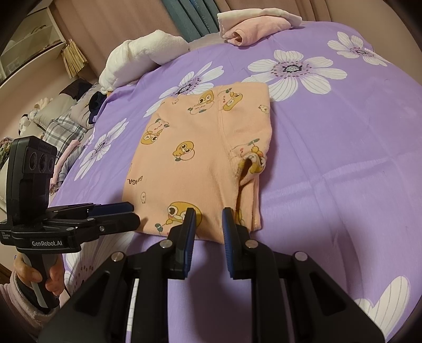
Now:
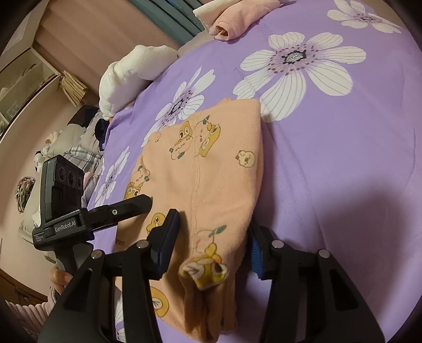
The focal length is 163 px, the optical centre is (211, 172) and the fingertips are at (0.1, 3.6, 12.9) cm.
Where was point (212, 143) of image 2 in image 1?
[235, 102]
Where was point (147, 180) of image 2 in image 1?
[166, 126]
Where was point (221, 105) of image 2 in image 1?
[241, 83]
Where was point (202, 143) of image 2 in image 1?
[226, 102]
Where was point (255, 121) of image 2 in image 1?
[267, 95]
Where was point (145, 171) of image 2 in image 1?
[164, 122]
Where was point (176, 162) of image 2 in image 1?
[198, 115]
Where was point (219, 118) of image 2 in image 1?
[240, 90]
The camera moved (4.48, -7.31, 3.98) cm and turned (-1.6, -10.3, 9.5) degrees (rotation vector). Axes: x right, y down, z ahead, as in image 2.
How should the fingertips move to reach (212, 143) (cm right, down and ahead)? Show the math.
Same point in image 1: (235, 102)
Lens distortion: too large to triangulate
Depth by eye ~ 13.1 cm
Right of the camera = (x - centre x) * depth / focal length = (212 - 211) * 13.1 / 163 = 0.1 cm
Down from the camera = (y - centre y) * depth / focal length = (143 - 172) * 13.1 / 163 = -2.3 cm
Offset = (right, down, depth) - fingertips = (0.1, -2.3, 13.1) - (0.1, 3.6, 12.9) = (0.0, -5.9, 0.2) cm
Is that point where the fingertips would close? no
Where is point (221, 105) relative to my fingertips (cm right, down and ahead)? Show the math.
Same point in image 1: (241, 83)
Lens distortion: too large to triangulate
Depth by eye ~ 14.8 cm
Right of the camera ~ 1.0 cm
Down from the camera ~ -6.5 cm
Offset = (right, down, depth) - fingertips = (1.0, -6.5, 14.8) - (0.1, 3.6, 12.9) = (0.9, -10.1, 1.9) cm
Is that point where the fingertips would close? no
